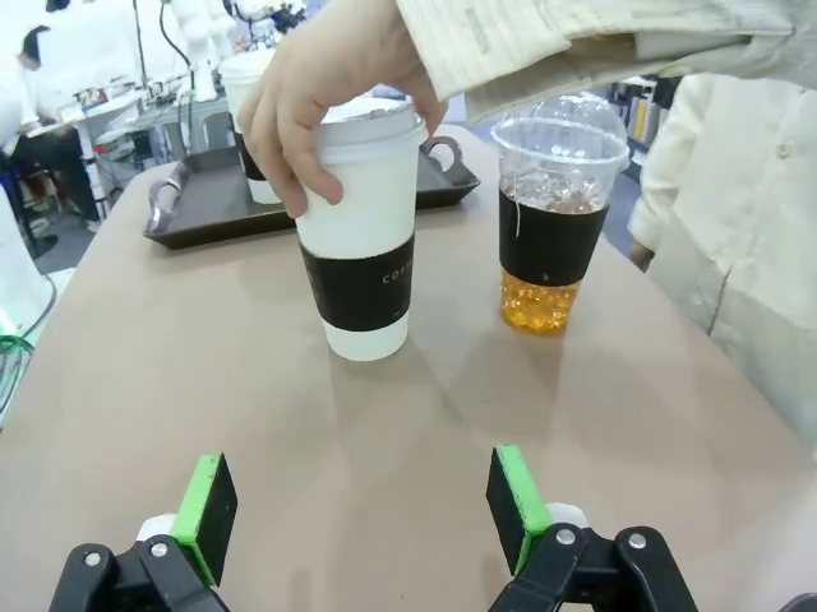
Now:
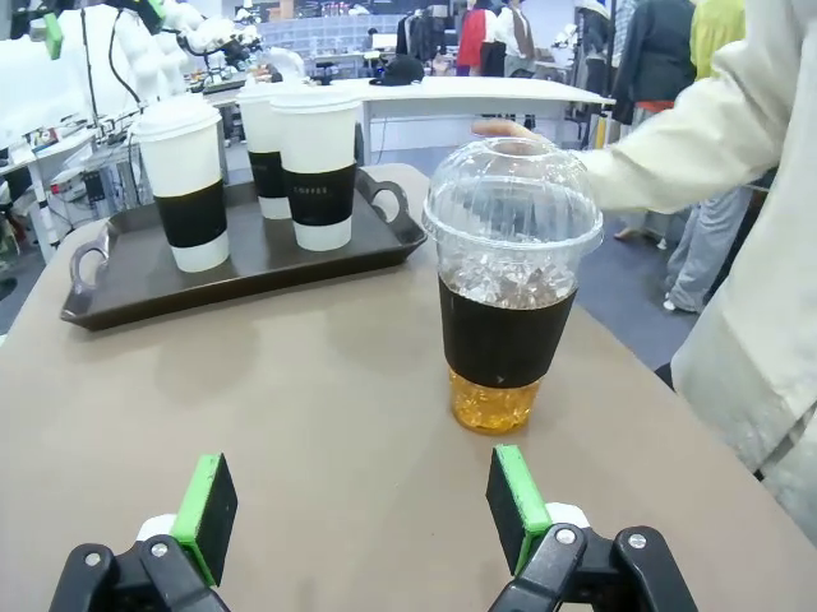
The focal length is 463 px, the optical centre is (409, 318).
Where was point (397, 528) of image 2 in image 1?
[456, 398]
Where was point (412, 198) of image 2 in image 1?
[467, 150]
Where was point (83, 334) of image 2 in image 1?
[163, 252]
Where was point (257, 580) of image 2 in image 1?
[334, 436]
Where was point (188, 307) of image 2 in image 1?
[264, 231]
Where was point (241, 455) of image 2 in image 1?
[320, 341]
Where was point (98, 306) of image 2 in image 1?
[178, 226]
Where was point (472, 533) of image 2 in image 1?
[519, 405]
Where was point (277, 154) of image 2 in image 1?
hidden
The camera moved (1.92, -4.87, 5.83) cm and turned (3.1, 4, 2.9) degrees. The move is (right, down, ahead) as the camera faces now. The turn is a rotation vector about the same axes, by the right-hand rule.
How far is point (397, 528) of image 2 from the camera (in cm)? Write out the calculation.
Same point in image 1: (456, 398)
Lens distortion: too large to triangulate
Estimated depth: about 23.8 cm
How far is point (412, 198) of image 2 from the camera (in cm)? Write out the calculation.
Same point in image 1: (467, 150)
Lens distortion: too large to triangulate
Estimated depth: about 63.7 cm
